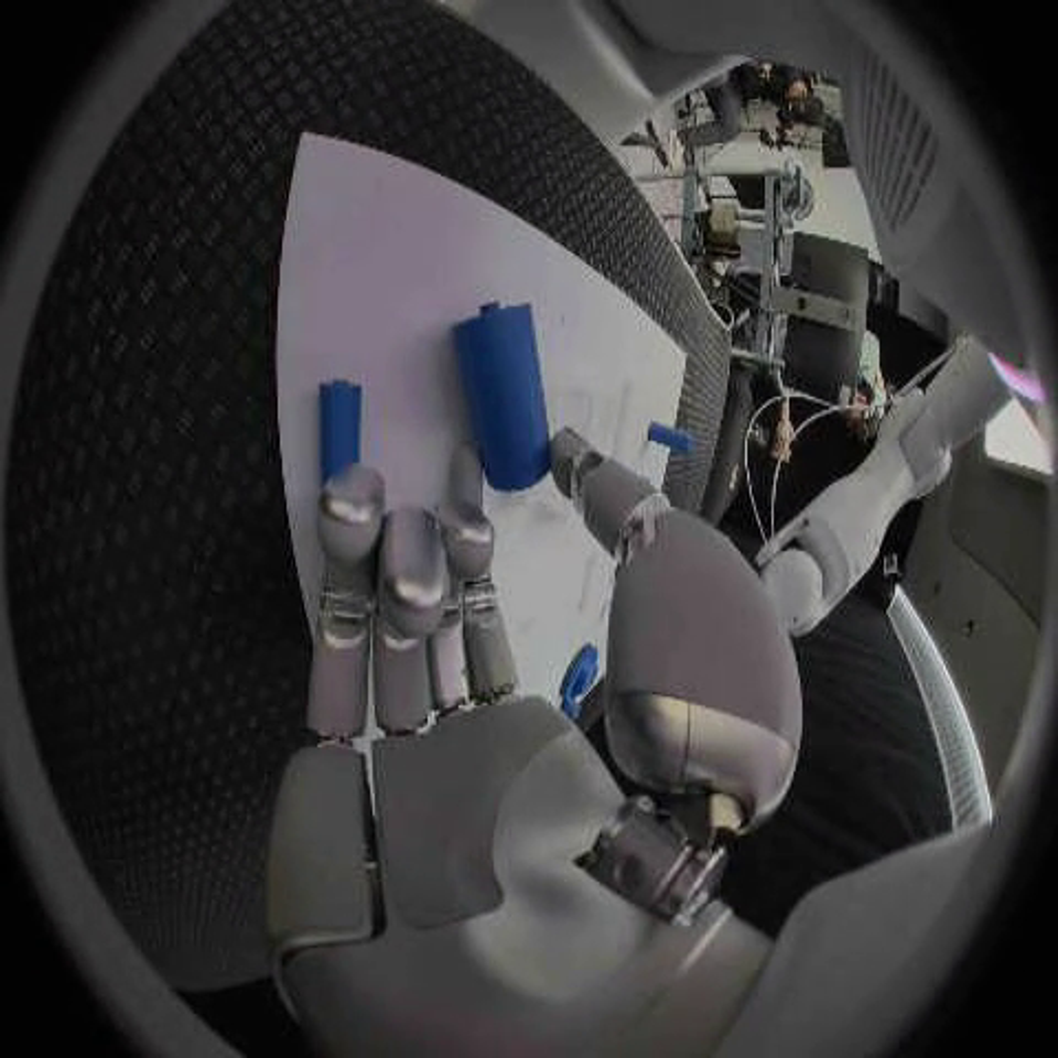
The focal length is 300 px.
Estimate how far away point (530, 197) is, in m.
0.120
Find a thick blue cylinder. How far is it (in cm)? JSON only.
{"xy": [497, 347], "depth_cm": 10.6}
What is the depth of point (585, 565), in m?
0.258
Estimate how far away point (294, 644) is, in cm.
10.7
